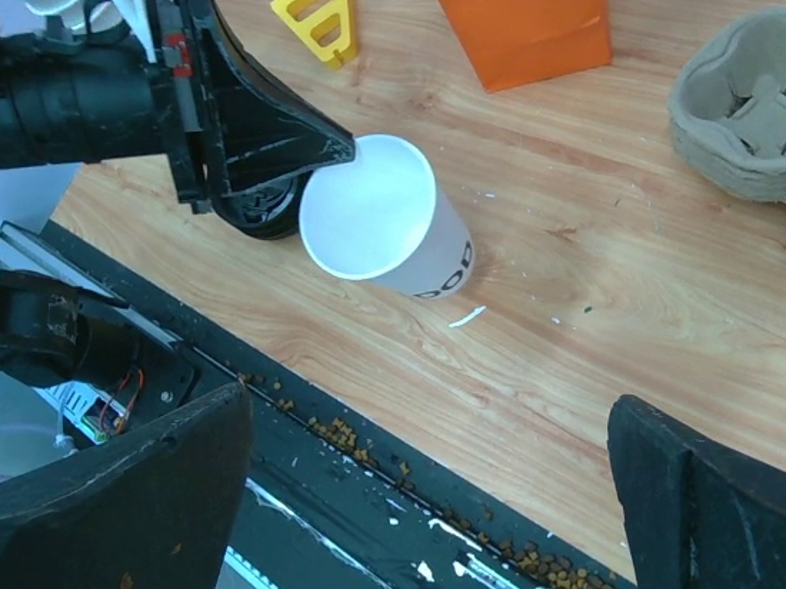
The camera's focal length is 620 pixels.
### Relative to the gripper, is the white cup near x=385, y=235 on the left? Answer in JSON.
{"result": true}

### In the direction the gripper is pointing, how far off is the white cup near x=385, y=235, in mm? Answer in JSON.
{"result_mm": 213}

